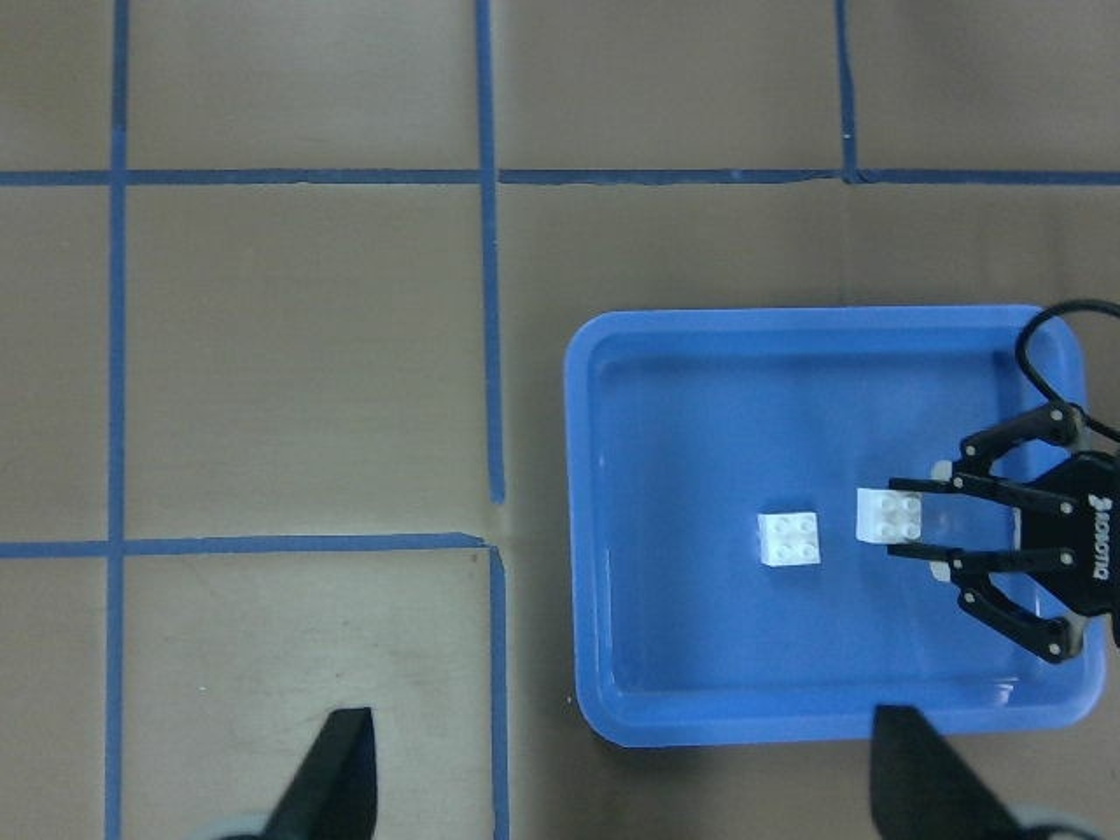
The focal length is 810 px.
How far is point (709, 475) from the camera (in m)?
0.533
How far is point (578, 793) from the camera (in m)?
0.516
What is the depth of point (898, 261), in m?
0.549
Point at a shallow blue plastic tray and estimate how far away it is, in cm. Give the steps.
Location: (713, 419)
Endpoints: (826, 310), (842, 736)
Apparent size = sqrt((842 - 826)**2 + (736 - 310)**2) = 426 px
Real size ~ 26.5 cm
Depth = focal length * real size / apparent size = 810 * 26.5 / 426 = 50.4 cm
